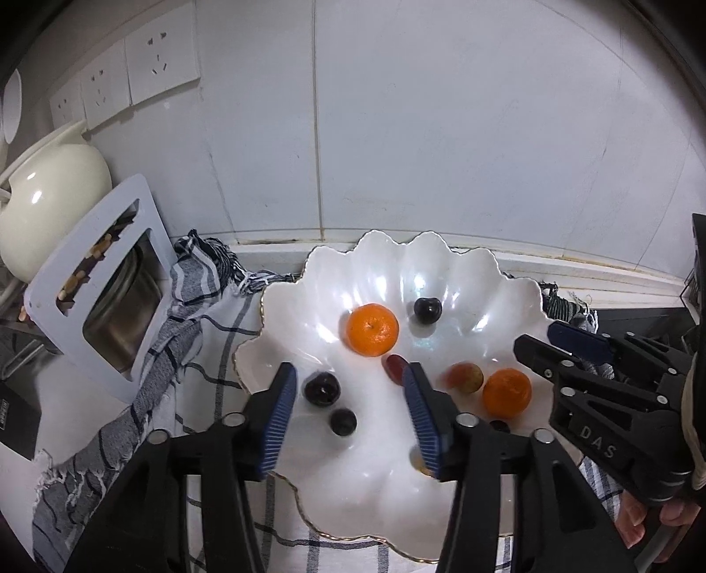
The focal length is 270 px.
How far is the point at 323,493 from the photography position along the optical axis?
13.3 cm

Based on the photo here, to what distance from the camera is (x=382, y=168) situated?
9.36 inches

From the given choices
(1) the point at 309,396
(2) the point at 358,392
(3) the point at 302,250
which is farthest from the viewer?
(3) the point at 302,250

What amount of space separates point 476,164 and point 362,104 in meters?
0.13

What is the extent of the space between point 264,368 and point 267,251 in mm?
156

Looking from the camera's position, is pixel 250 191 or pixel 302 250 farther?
pixel 302 250

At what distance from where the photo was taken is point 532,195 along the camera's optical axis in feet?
0.79

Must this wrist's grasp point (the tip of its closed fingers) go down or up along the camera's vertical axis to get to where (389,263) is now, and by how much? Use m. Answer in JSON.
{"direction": "up", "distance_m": 0.071}

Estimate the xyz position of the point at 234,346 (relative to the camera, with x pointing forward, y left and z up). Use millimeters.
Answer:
(259, 118, -48)

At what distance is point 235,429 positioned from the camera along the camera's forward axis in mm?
71

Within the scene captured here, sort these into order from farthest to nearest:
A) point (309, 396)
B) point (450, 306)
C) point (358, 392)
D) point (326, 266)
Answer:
point (450, 306)
point (326, 266)
point (358, 392)
point (309, 396)

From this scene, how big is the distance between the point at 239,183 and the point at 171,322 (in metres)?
0.16

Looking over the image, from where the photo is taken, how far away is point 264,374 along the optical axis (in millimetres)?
182

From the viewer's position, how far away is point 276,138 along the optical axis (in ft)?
0.70

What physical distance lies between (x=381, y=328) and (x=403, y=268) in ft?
0.27

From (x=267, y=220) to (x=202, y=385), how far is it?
7.35 inches

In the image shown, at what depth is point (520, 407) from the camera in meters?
0.18

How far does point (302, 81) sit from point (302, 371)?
0.814 ft

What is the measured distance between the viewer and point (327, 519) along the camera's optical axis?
11.1cm

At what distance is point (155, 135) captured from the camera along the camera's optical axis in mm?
190

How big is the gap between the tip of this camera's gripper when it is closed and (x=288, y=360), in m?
0.09

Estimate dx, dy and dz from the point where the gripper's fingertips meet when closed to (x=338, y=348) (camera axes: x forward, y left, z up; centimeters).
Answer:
(11.3, 1.0, -1.0)

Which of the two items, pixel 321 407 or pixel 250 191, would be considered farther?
pixel 250 191

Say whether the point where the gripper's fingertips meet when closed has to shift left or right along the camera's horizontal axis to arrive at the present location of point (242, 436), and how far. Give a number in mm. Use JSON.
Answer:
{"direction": "left", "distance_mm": 33}

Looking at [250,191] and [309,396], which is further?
[250,191]

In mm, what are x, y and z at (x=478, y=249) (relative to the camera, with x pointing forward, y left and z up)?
(261, -136, 53)

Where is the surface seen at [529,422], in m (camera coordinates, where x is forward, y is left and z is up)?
(0.179, -0.156, -0.107)
